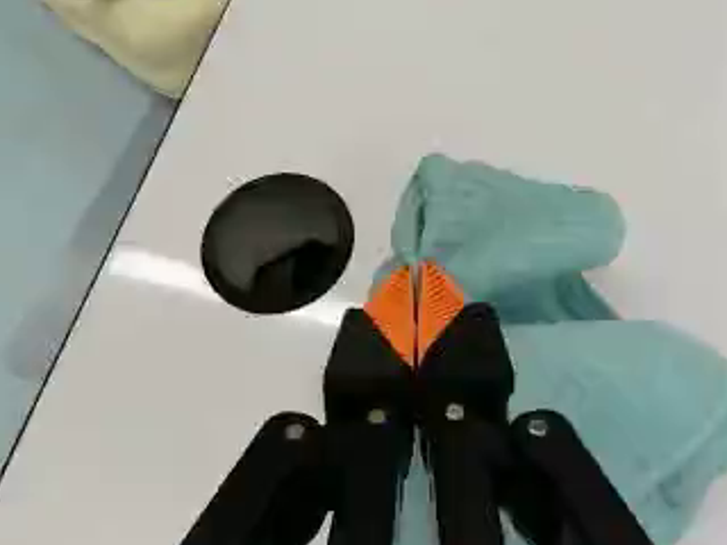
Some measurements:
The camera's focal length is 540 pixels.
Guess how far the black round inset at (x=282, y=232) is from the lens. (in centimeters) Around 32.2 cm.
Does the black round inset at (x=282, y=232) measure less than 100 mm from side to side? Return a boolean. True
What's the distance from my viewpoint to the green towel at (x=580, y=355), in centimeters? Around 19.2 cm.
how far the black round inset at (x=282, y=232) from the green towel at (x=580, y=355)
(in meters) Around 0.191 m.
